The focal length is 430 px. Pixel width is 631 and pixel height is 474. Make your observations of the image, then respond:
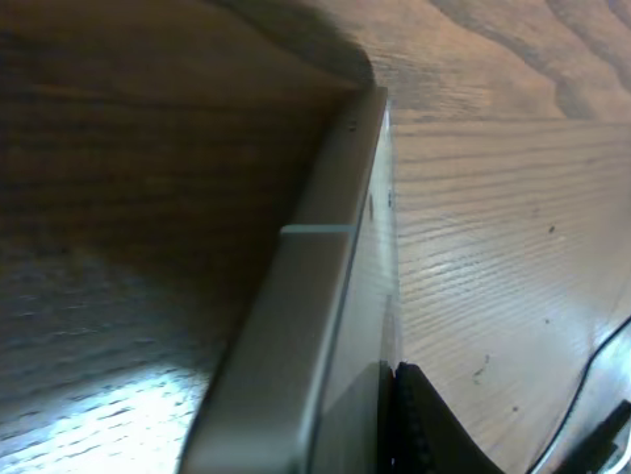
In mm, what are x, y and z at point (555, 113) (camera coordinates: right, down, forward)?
(80, -41, 135)

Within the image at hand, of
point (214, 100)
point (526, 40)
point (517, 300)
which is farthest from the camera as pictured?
point (517, 300)

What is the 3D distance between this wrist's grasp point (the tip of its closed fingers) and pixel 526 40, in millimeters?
102

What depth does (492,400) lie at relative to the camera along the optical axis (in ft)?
0.701

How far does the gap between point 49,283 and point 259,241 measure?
0.035 metres

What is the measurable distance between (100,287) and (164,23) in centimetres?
4.3

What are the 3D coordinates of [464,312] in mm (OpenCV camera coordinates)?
(56, 28, 154)

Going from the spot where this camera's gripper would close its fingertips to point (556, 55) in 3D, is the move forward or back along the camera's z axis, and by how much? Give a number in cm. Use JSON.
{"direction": "forward", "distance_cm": 2.8}

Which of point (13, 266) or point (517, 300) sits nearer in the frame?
point (13, 266)

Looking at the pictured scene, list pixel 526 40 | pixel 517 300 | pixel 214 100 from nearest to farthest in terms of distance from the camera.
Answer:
pixel 214 100
pixel 526 40
pixel 517 300

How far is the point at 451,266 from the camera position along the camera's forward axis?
0.446 feet

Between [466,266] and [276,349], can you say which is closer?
[276,349]

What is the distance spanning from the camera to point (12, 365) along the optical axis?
0.071m

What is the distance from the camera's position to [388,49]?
8.7cm

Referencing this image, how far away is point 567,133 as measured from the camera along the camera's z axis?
14.6 centimetres

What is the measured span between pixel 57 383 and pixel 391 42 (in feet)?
0.289

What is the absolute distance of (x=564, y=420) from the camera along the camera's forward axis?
0.348m

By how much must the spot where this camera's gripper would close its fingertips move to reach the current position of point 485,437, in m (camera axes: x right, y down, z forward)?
(0.088, 0.081, 0.139)

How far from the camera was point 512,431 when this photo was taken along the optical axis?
0.855 ft

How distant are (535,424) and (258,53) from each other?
324 mm

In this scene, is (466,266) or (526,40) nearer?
(526,40)

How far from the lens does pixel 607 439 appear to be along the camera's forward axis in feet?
1.630

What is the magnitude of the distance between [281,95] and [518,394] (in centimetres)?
23.3

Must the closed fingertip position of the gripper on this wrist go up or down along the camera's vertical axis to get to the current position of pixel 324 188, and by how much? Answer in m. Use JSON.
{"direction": "up", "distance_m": 0.041}

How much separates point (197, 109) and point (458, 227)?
87 mm

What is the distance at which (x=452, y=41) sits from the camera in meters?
0.096

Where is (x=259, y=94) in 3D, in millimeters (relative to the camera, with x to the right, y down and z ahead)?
(-10, -25, 76)
